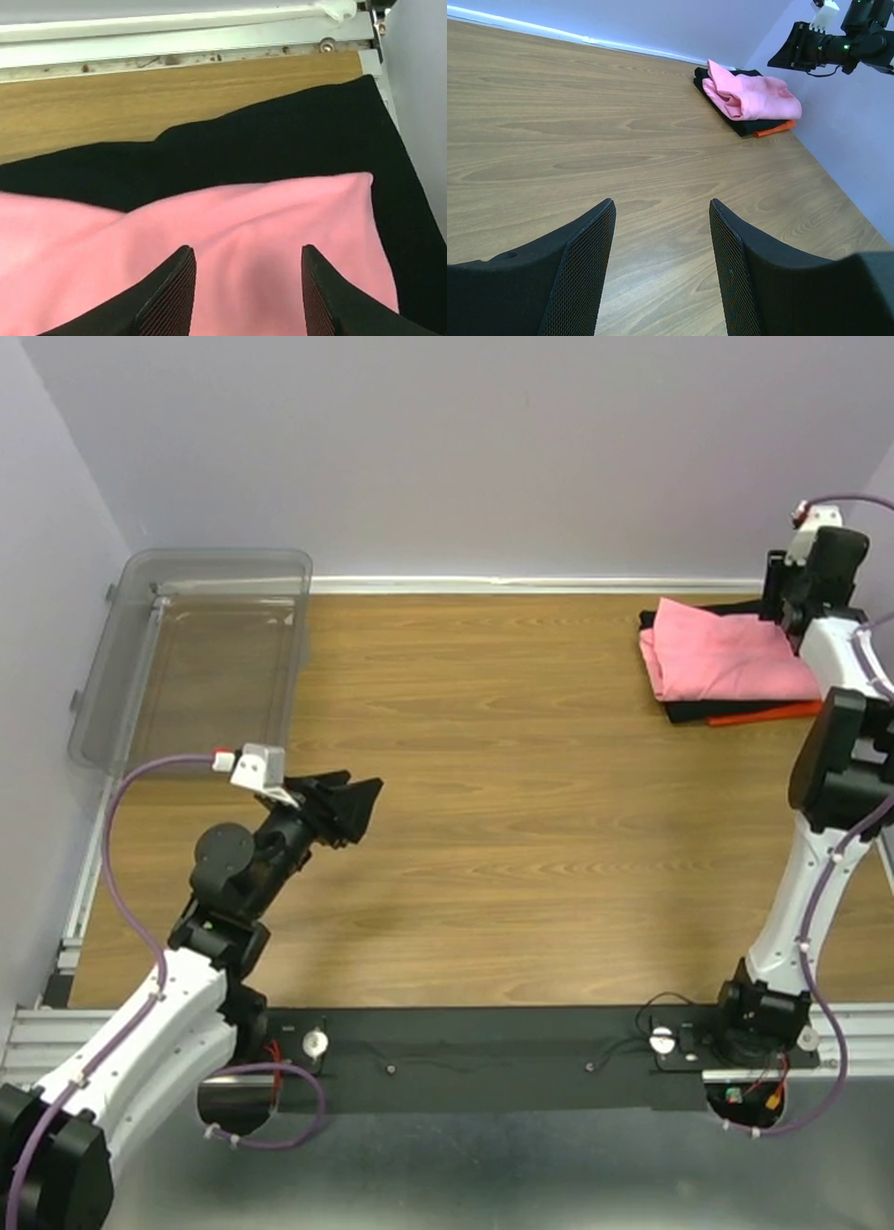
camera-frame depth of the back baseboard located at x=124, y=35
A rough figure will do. Approximately 313 mm
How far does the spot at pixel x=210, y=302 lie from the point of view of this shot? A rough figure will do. Approximately 190 mm
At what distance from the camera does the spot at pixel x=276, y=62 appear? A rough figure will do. Approximately 294 mm
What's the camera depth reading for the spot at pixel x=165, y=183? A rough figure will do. Approximately 233 mm
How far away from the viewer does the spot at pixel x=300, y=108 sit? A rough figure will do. Approximately 243 mm
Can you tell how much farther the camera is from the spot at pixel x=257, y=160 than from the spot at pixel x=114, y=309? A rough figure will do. Approximately 140 mm
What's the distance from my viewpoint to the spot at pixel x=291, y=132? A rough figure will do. Approximately 238 mm
